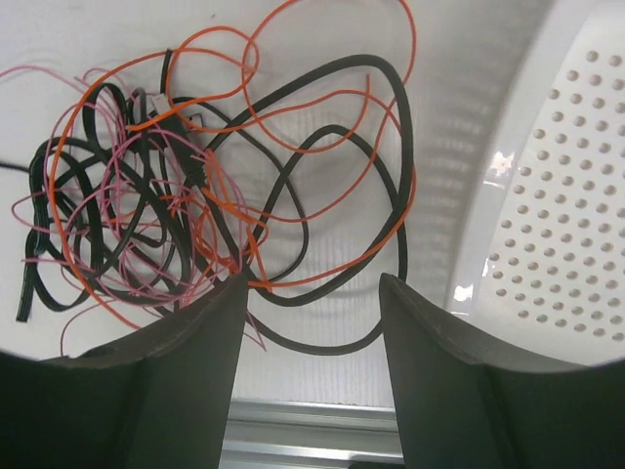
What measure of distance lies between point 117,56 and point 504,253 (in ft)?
0.866

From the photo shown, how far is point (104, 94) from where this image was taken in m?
0.232

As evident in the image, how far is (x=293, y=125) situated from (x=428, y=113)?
7.9 centimetres

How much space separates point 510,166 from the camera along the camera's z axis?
0.218m

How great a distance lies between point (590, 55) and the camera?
199 millimetres

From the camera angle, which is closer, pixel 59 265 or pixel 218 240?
pixel 218 240

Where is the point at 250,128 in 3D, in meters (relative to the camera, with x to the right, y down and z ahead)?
(-0.039, -0.068, 0.232)

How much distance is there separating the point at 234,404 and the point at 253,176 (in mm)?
175

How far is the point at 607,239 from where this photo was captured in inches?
8.76

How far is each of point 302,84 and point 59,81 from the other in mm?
155

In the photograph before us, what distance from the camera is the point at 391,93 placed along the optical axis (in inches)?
8.56

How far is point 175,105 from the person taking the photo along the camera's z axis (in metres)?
0.227

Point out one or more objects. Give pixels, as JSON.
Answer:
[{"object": "cables", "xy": [186, 187]}]

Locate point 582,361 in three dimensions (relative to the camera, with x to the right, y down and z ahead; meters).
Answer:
(0.175, 0.079, 0.246)

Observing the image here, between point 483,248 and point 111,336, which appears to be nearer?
point 483,248

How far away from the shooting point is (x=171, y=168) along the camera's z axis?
240mm

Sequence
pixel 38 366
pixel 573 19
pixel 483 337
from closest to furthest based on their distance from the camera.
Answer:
pixel 38 366
pixel 483 337
pixel 573 19

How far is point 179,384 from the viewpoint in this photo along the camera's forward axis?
0.077 meters
